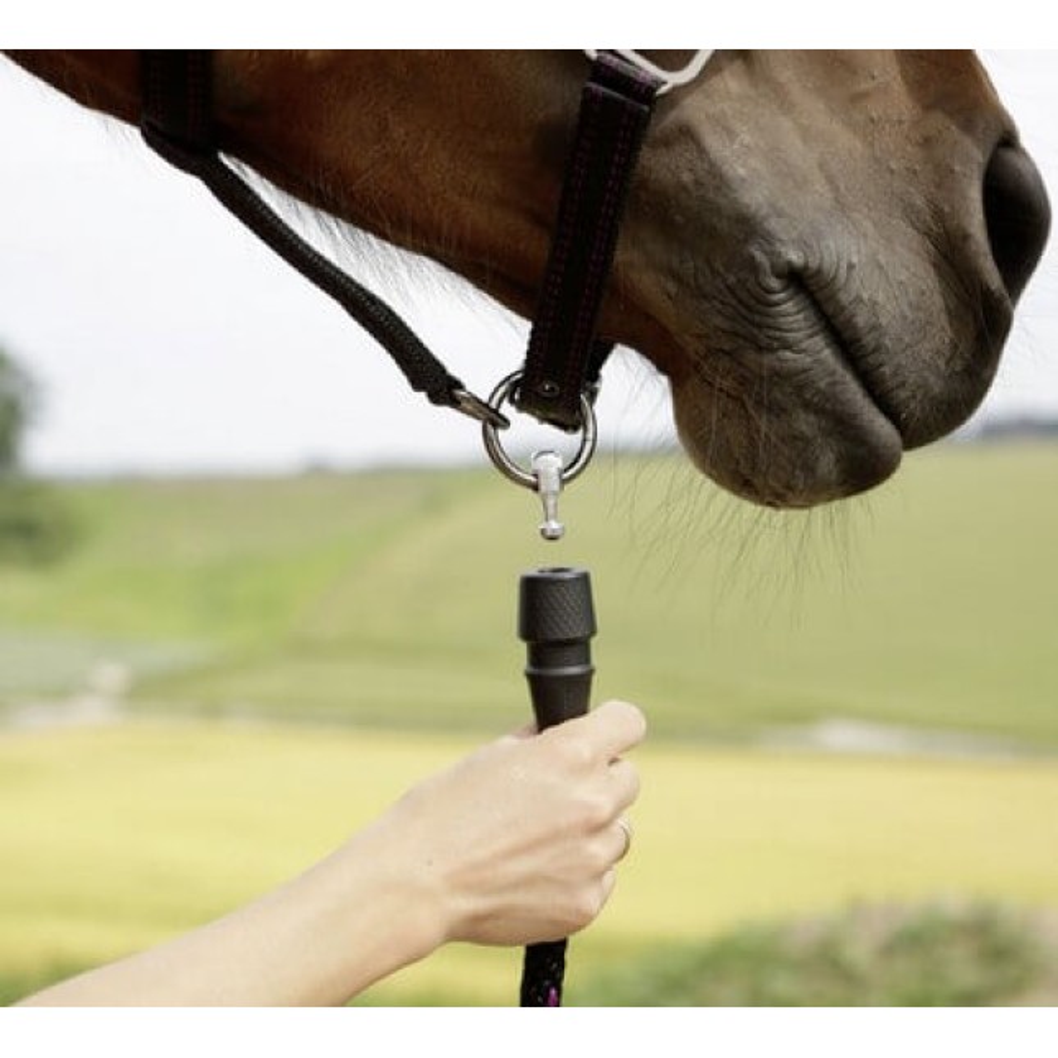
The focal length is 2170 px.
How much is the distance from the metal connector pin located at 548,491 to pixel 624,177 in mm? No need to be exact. About 139mm
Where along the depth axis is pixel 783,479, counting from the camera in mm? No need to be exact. About 975mm
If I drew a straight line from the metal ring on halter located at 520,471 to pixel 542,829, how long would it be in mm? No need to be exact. About 176mm
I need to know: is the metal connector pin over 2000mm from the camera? Nope
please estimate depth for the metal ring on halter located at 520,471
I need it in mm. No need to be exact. About 942mm
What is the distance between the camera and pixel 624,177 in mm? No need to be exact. About 936mm
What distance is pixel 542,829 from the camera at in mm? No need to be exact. About 835mm
